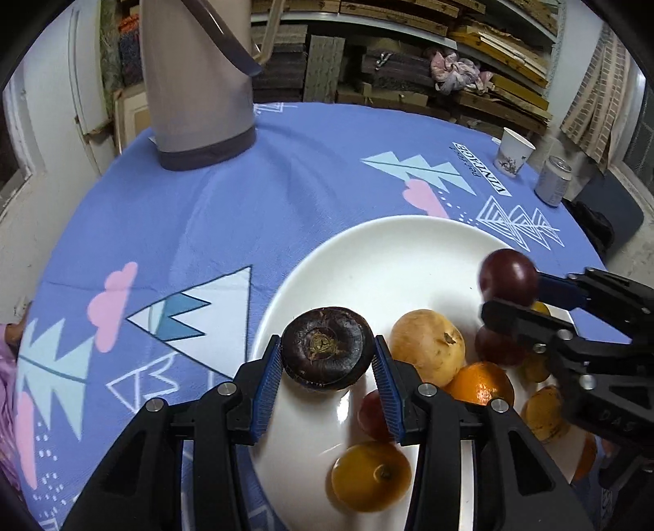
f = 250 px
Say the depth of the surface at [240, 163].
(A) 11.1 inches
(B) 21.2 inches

A

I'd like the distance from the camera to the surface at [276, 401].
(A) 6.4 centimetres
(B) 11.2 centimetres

B

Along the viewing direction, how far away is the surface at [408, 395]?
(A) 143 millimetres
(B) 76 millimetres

B

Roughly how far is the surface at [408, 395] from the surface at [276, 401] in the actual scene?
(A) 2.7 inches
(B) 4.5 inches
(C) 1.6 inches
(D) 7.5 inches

A

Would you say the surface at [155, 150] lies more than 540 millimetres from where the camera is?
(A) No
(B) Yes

A

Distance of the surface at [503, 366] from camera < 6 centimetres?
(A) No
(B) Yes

A

